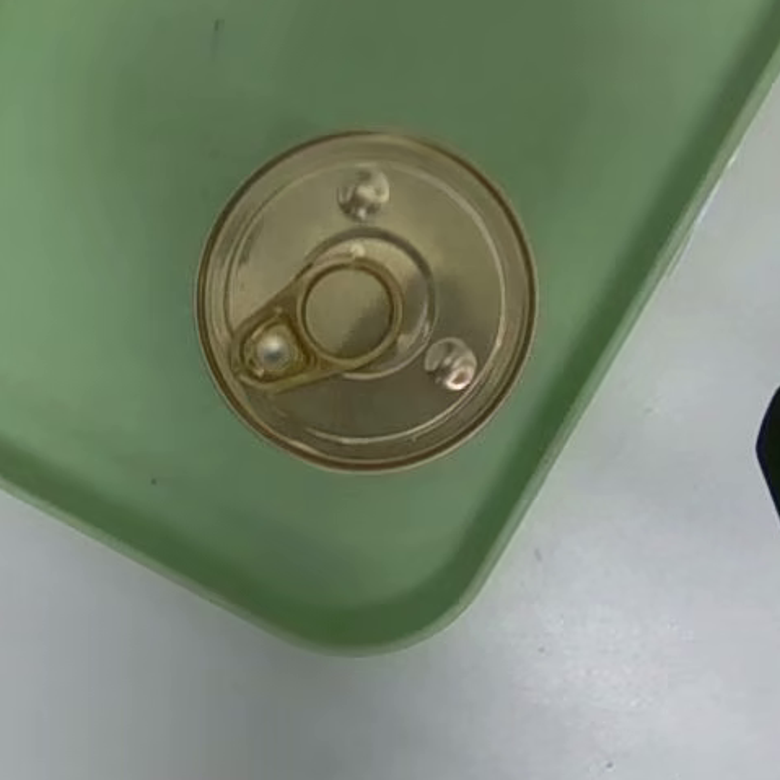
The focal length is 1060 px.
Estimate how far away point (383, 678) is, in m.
0.259
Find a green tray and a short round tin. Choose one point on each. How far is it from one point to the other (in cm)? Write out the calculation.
Green tray: pixel (544, 18), depth ≈ 22.9 cm
Short round tin: pixel (370, 259), depth ≈ 20.0 cm
Gap across the image ≈ 7.1 cm
Depth gap = 22.9 − 20.0 = 2.9 cm
Straight-line distance = √(gap across the image² + depth gap²) = √(7.1² + 2.9²) = 7.7 cm
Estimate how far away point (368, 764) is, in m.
0.263
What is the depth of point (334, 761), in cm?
26.4
